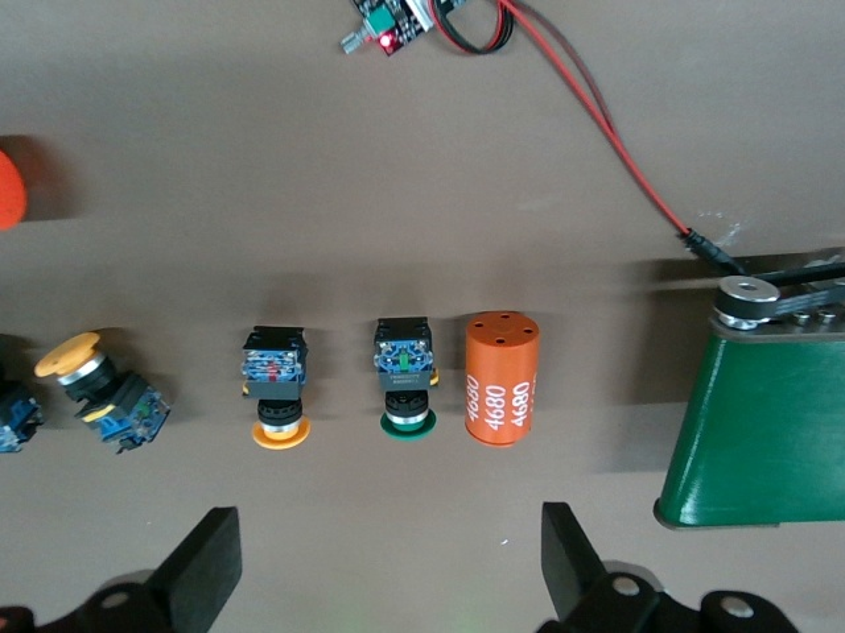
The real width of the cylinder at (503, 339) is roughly 4.3 centimetres.
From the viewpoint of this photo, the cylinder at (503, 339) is 30.5 centimetres away.
